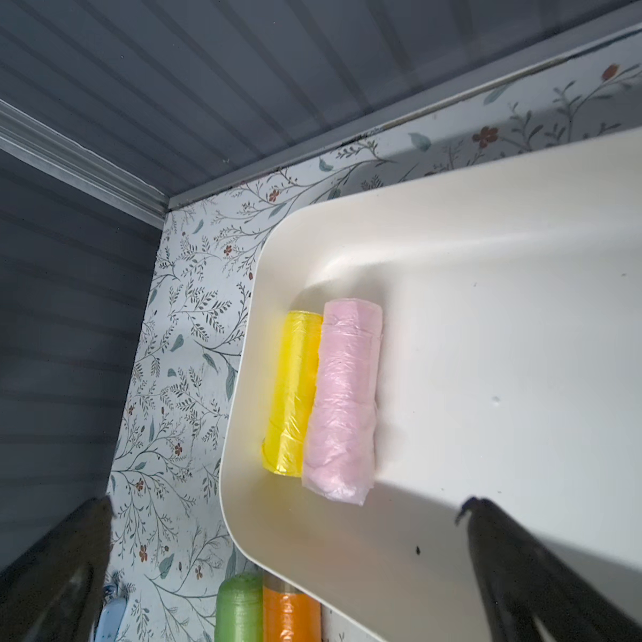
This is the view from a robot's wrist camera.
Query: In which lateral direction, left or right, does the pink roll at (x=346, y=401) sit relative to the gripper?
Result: right
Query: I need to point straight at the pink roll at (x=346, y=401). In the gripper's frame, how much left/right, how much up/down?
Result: To center the pink roll at (x=346, y=401) on the tool axis, the gripper moves 3.8 centimeters right and 8.3 centimeters down.
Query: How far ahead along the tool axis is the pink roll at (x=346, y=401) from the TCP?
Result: The pink roll at (x=346, y=401) is 14.8 centimeters ahead.
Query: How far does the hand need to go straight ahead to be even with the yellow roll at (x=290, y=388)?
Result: Looks like 18.3 centimeters.
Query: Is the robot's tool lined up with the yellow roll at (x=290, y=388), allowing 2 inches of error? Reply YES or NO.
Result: NO
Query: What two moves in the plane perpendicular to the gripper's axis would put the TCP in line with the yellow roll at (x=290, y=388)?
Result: Move the gripper 0.3 centimeters left and 9.9 centimeters down.
